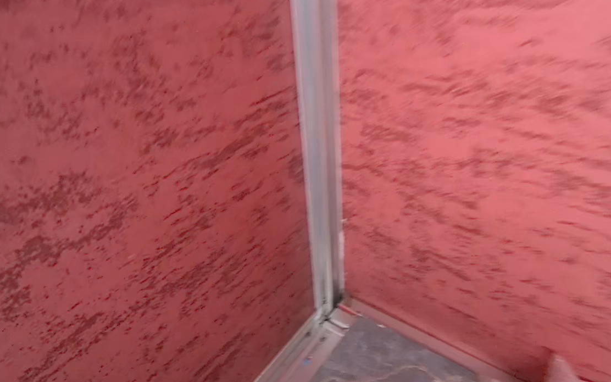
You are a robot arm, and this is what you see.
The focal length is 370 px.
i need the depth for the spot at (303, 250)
Its depth is about 53.6 cm.
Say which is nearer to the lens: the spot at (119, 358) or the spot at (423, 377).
That would be the spot at (119, 358).
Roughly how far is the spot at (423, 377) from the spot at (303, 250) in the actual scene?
About 22.9 cm, straight-line.
